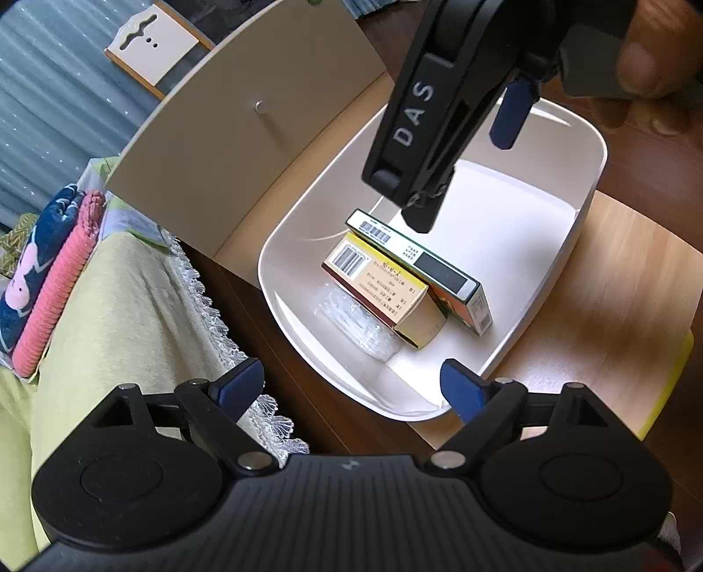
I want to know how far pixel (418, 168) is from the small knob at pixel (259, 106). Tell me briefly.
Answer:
I get 366 millimeters.
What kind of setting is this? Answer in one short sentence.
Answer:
It is an indoor home setting with a dark wooden floor.
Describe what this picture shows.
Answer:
A black gripper with blue pads is held over a white bin containing two small cartons and a clear plastic item, with a hand holding another black device above it and a covered piece of furniture to the left.
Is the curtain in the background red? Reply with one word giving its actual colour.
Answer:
Blue
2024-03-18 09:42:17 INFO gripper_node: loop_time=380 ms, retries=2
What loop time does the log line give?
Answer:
380 ms
